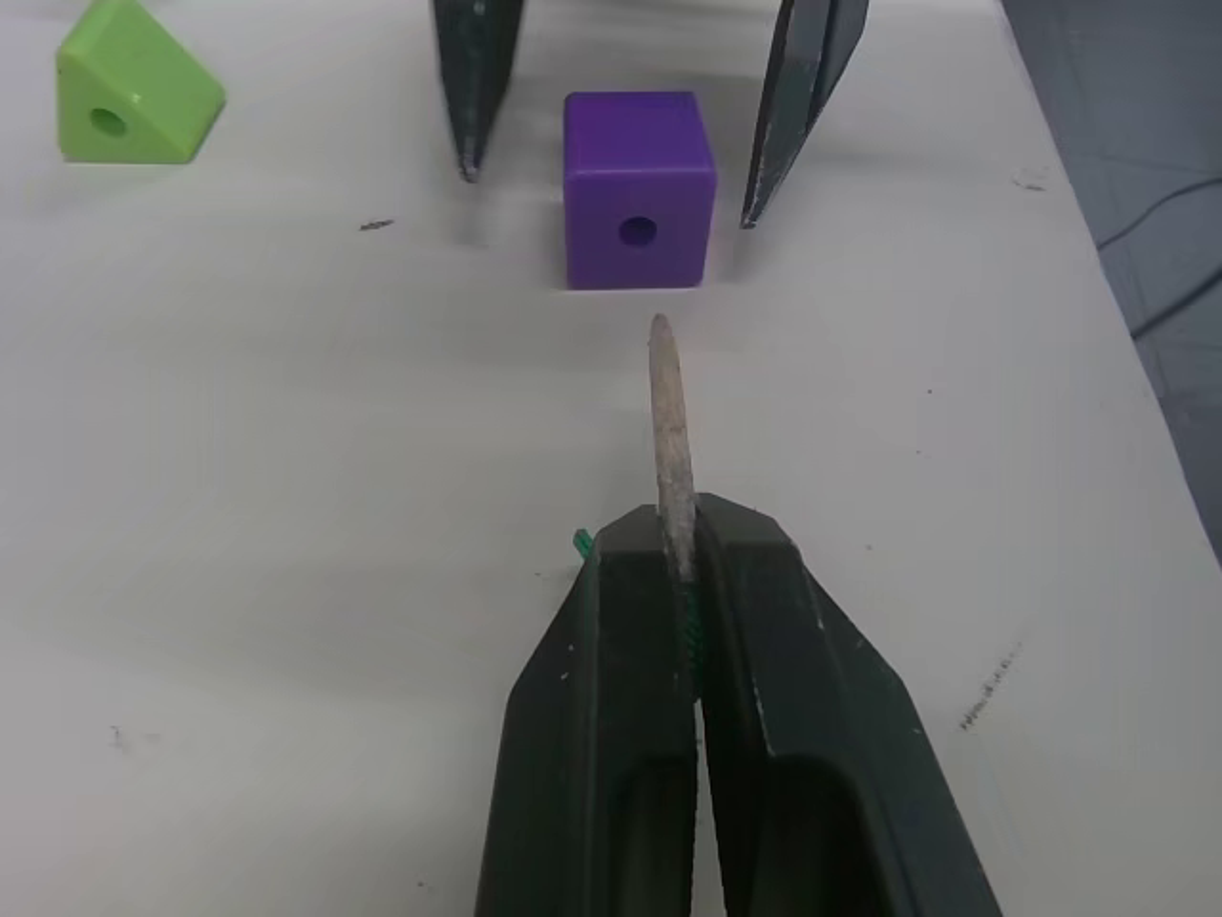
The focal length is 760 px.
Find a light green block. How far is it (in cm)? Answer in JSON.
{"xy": [138, 100], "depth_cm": 17.3}
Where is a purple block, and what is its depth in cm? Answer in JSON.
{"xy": [638, 157], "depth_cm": 14.0}
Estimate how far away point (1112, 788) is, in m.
0.105
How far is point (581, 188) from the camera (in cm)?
13.9
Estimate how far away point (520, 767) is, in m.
0.061
